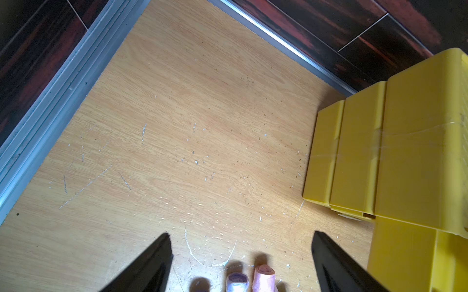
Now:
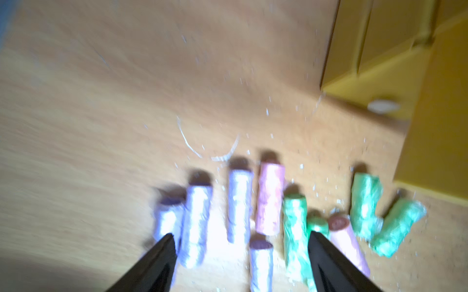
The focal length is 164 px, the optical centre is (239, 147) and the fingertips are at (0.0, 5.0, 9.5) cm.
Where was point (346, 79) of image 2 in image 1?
[321, 204]
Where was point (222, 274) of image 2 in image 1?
out of view
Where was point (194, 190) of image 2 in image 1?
out of view
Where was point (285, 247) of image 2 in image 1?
out of view
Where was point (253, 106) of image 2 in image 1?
[249, 215]
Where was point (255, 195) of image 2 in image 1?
out of view
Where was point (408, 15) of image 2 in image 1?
[359, 190]
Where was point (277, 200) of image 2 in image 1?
out of view
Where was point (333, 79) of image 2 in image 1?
[311, 199]
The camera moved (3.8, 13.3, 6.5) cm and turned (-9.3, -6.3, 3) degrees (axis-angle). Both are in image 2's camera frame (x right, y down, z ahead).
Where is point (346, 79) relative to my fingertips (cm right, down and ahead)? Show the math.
In image 1: (321, 204)
Lens distortion: small, but non-square pixels can throw off triangulation
Estimated depth ≈ 23.6 cm
Right of the camera ≈ 15.3 cm
Down from the camera ≈ -9.3 cm
Offset = (right, down, depth) - fingertips = (15.3, -9.3, 23.6) - (0.0, 5.0, 9.5) = (15.3, -14.3, 14.1) cm
Between the fingers? no
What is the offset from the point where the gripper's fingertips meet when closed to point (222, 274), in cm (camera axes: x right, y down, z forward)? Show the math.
In image 1: out of view, so can't triangulate
Estimated depth ≈ 26.8 cm
Right of the camera ≈ -2.8 cm
Down from the camera ≈ 19.4 cm
Offset = (right, down, depth) - fingertips = (-2.8, 19.4, 26.8) - (0.0, 5.0, 9.5) = (-2.8, 14.4, 17.3) cm
Between the fingers? no
